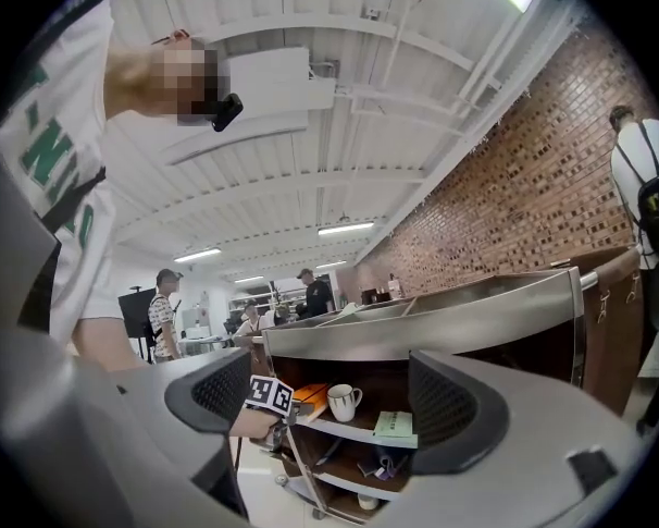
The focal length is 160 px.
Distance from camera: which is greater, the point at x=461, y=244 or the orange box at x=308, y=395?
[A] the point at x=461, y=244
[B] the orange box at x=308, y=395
A
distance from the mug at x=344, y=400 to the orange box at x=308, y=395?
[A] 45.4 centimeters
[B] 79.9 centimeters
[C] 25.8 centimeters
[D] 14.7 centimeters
D
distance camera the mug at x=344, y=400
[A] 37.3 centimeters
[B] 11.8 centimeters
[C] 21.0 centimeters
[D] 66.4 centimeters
A
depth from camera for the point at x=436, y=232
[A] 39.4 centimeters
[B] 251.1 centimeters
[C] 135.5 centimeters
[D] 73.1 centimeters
B
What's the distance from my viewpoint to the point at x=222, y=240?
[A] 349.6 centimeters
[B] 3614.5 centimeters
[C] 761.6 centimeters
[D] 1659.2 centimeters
A
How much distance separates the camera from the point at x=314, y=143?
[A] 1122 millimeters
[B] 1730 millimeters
B
